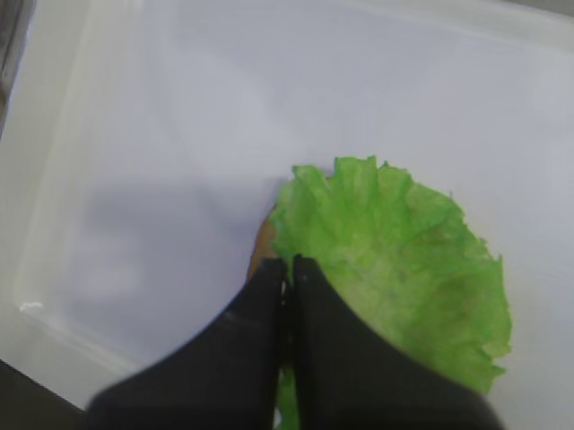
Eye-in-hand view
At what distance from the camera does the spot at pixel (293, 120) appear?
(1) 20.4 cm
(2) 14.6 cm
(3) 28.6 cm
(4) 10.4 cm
1

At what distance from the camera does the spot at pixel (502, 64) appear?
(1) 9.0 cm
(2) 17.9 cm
2

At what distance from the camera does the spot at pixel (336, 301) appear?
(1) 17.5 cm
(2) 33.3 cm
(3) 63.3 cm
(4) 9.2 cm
4

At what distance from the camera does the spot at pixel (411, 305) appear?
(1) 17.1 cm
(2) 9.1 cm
1

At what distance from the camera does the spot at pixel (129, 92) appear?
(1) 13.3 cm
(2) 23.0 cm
2

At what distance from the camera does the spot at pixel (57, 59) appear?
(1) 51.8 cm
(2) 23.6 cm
2

